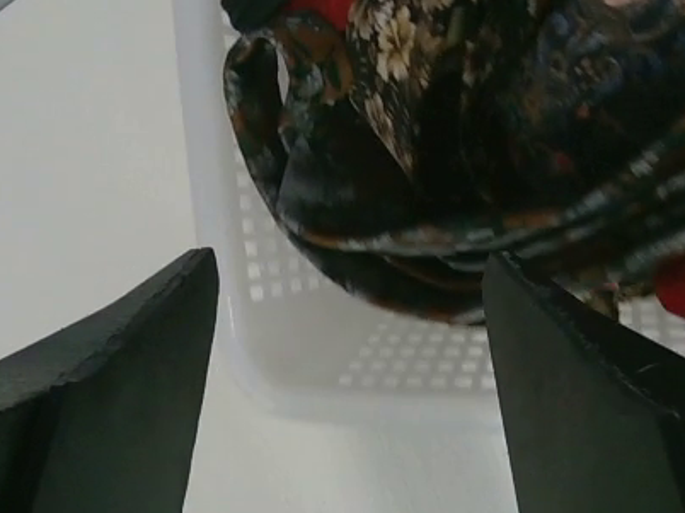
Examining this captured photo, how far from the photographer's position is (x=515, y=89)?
27.2cm

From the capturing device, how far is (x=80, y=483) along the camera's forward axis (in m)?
0.077

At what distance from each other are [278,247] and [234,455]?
0.555 ft

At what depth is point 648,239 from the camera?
268mm

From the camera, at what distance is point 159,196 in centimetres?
46.0

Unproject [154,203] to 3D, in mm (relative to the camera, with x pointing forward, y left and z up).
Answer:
(462, 130, 38)

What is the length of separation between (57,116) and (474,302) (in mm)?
354

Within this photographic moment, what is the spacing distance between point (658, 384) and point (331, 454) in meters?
0.350

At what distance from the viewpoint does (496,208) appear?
280mm

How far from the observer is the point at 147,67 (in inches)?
18.43

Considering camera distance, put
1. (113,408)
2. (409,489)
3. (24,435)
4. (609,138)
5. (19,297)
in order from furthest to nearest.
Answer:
(19,297)
(409,489)
(609,138)
(113,408)
(24,435)

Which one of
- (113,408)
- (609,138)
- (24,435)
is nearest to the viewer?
(24,435)

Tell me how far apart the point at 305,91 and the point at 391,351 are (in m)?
0.133

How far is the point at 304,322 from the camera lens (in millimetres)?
337

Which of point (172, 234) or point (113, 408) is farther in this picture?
point (172, 234)

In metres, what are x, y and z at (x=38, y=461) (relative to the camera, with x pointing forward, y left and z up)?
(0.067, 0.031, -0.021)

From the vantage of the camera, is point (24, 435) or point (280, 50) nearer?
point (24, 435)

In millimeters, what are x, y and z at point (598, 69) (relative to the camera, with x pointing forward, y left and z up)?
(248, -98, 72)

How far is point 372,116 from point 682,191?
0.433 feet

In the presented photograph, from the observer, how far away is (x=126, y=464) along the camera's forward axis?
9.2cm

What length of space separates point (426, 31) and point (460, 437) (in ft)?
0.755

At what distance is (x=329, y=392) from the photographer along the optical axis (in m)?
0.308

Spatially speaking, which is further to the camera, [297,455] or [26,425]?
[297,455]
